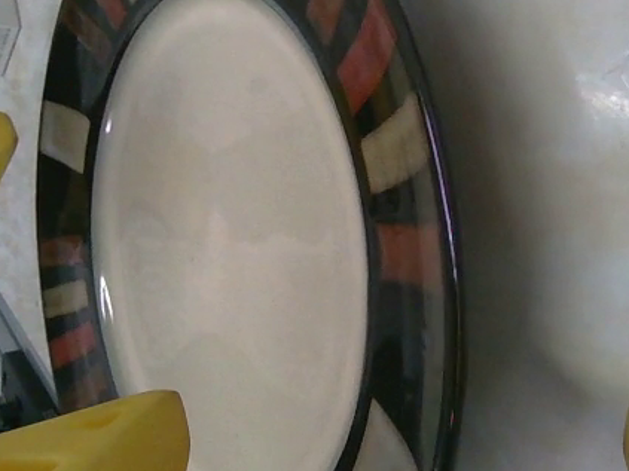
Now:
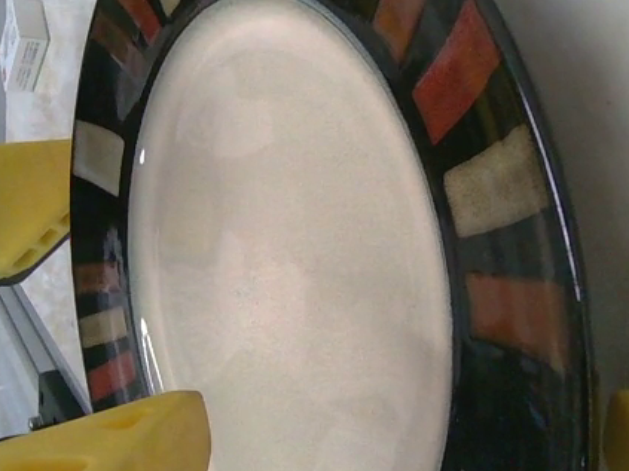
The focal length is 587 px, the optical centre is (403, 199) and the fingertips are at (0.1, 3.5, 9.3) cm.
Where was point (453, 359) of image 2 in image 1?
[366, 304]
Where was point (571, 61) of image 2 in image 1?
[473, 47]
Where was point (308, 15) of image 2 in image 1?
[255, 4]
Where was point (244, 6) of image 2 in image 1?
out of view
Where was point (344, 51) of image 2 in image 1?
[284, 35]
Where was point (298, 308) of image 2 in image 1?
[243, 271]
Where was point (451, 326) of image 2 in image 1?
[366, 276]
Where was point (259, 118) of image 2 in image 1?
[212, 96]
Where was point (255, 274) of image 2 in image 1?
[207, 242]
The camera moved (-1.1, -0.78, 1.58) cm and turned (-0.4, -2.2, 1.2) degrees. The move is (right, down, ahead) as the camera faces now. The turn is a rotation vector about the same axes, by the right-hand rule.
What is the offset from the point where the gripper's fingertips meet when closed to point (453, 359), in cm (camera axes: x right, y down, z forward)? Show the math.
In image 1: (366, 304)
Lens distortion: small
Corrected for the turn = (366, 304) rotated by (0.4, 2.2, -1.2) degrees = (391, 300)
Parallax in x = 391 - 453 = -62 px
Pixels from centre = 391 - 403 = -12 px
Depth = (focal length * move right - pixels from centre * move ahead) / parallax = (587 * (-1.1) - (-12) * 1.58) / (-62) = (-645.7 - (-18.96)) / (-62) = -626.74 / (-62) = 10.1 cm
Right of the camera = (x - centre x) * depth / focal length = (453 - 403) * 10.1 / 587 = 0.9 cm
Down from the camera = (y - centre y) * depth / focal length = (359 - 199) * 10.1 / 587 = 2.8 cm
Offset = (right, down, depth) - fingertips = (0.9, 2.8, 10.1) - (0.1, 3.5, 9.3) = (0.8, -0.7, 0.8) cm
Would the fingertips close on that exact spot? maybe
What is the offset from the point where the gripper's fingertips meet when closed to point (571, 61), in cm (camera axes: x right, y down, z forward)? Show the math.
In image 1: (473, 47)
Lens distortion: small
Corrected for the turn = (473, 47) rotated by (0.4, 2.2, -1.2) degrees = (493, 40)
Parallax in x = 493 - 571 = -78 px
Pixels from centre = 493 - 403 = 90 px
Depth = (focal length * move right - pixels from centre * move ahead) / parallax = (587 * (-1.1) - 90 * 1.58) / (-78) = (-645.7 - 142.2) / (-78) = -787.9 / (-78) = 10.1 cm
Right of the camera = (x - centre x) * depth / focal length = (571 - 403) * 10.1 / 587 = 2.9 cm
Down from the camera = (y - centre y) * depth / focal length = (61 - 199) * 10.1 / 587 = -2.4 cm
Offset = (right, down, depth) - fingertips = (2.9, -2.4, 10.1) - (0.1, 3.5, 9.3) = (2.8, -5.9, 0.8) cm
Would the fingertips close on that exact spot? no
